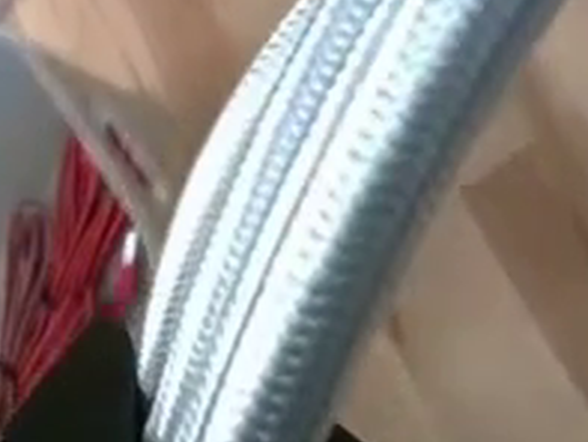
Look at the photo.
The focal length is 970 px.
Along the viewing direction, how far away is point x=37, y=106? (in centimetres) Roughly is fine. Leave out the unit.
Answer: 37
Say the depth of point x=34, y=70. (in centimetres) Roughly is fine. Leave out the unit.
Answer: 36
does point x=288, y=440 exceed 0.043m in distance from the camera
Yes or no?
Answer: Yes
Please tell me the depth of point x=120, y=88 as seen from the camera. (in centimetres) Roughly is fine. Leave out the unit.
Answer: 39
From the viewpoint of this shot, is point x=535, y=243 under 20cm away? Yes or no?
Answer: No
